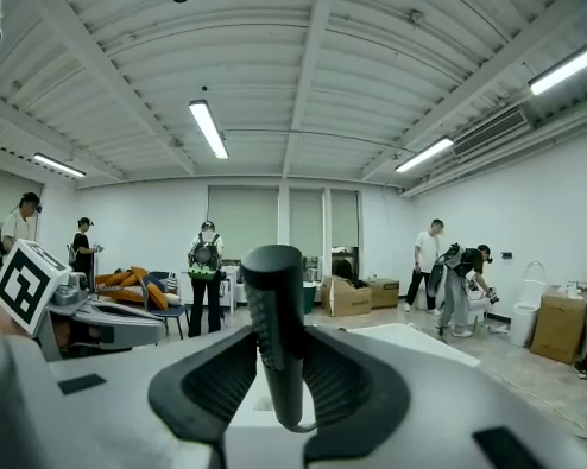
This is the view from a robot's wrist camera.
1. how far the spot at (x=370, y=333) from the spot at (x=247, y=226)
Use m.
2.93
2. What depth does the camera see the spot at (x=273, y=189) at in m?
3.64
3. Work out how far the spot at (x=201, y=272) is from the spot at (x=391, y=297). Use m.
3.26
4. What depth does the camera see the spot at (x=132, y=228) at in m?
2.94
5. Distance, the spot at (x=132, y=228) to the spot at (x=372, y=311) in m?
4.99
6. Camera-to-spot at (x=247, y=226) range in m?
3.52
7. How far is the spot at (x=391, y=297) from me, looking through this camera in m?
3.11
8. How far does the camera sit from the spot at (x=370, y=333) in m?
1.13
